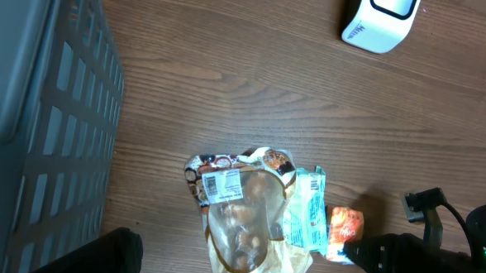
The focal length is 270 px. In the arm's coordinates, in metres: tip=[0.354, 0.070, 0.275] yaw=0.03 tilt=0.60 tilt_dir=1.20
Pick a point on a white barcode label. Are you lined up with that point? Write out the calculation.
White barcode label: at (223, 189)
Going straight down, the gripper lands at: (212, 194)
Gap right in the image ≈ 0.013 m
Gap up in the image ≈ 0.007 m
Image right, in the arm's axes = (cos(yaw), sin(yaw)) = (cos(0.03), sin(0.03)) = (1.000, 0.030)
Image up, in the arm's axes = (-sin(yaw), cos(yaw)) = (-0.030, 1.000)
Move = gap right · image right + gap up · image up = 0.013 · (1.000, 0.030) + 0.007 · (-0.030, 1.000) = (0.013, 0.007) m
Target = tip + move = (0.354, 0.070) + (0.013, 0.007) = (0.367, 0.077) m
Length of the move = √(0.013² + 0.007²) = 0.015 m
Lined up (within 0.02 m)? 0.015 < 0.02, so yes
